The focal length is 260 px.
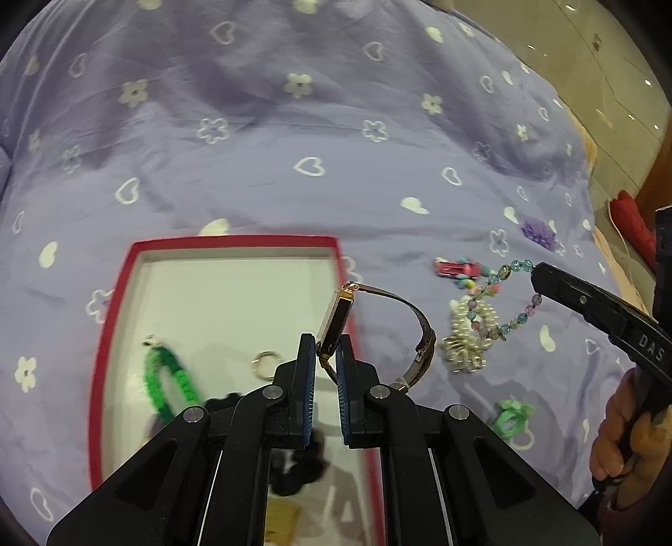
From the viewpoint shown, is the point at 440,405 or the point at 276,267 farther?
the point at 276,267

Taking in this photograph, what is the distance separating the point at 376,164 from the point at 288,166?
125 millimetres

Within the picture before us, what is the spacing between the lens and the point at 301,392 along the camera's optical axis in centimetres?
8.3

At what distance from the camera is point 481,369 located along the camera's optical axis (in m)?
0.209

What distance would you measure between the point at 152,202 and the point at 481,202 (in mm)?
488

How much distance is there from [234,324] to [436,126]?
461 millimetres

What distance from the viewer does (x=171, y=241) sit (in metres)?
0.224

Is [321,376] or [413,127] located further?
[413,127]

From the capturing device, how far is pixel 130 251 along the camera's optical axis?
0.206m

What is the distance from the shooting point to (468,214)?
33.7 centimetres

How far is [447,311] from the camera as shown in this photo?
0.245 metres

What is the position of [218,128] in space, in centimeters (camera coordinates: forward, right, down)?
(29.0, -14.3, -20.1)

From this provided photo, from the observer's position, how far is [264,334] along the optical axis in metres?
0.209

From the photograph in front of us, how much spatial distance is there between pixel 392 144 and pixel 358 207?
16.4 centimetres

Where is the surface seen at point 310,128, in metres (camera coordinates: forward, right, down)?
(0.334, -0.019, -0.215)

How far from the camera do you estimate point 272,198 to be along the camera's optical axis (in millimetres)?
284

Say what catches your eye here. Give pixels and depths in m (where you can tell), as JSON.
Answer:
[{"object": "lilac bedspread", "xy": [294, 139], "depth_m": 0.325}, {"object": "pink hair clip", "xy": [456, 267], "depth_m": 0.267}, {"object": "small metal ring", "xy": [267, 363]}, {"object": "fuzzy purple hair ornament", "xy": [540, 233], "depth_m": 0.333}, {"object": "grey-brown mesh strap", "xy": [426, 346]}, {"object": "black scrunchie", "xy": [294, 471], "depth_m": 0.138}]
